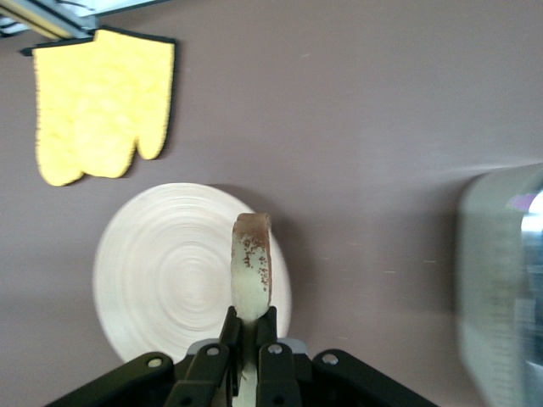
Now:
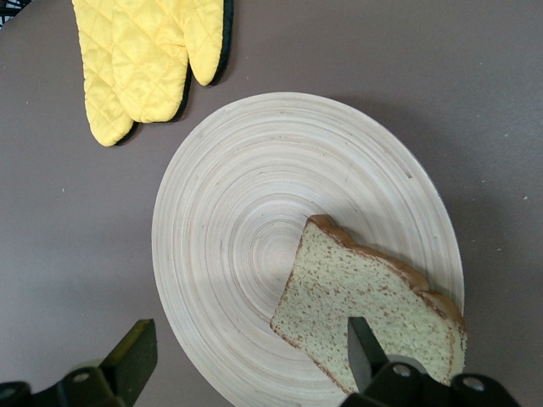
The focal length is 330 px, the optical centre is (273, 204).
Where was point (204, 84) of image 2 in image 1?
[146, 158]
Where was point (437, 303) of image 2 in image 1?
hidden
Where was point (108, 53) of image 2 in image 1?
[67, 116]
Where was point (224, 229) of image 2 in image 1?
[153, 261]
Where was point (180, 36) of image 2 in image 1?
[133, 122]
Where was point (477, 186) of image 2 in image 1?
[305, 249]
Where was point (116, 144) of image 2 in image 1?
[64, 185]
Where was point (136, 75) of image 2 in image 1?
[93, 142]
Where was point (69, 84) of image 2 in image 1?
[18, 125]
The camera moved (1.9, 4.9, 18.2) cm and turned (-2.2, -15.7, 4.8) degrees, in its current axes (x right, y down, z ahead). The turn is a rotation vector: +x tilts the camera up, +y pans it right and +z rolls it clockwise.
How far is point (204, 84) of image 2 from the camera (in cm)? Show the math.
Match in image 1: (146, 158)
Lens distortion: small
With the camera's turn undone = (146, 158) rotated by (2.2, 15.7, -4.8) degrees = (238, 155)
Parallax in y = 155 - 84 = 71 px
Pixels from centre = 155 - 204 = -49 px
Depth = (focal length × move down - pixels from centre × move ahead) / parallax = (330 × 4.9 - (-49) × 18.2) / 71 = (1617 - (-891.8)) / 71 = 2508.8 / 71 = 35.3 cm
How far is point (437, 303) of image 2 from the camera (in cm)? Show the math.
Match in image 1: hidden, so can't triangulate
Estimated depth ≈ 21.3 cm
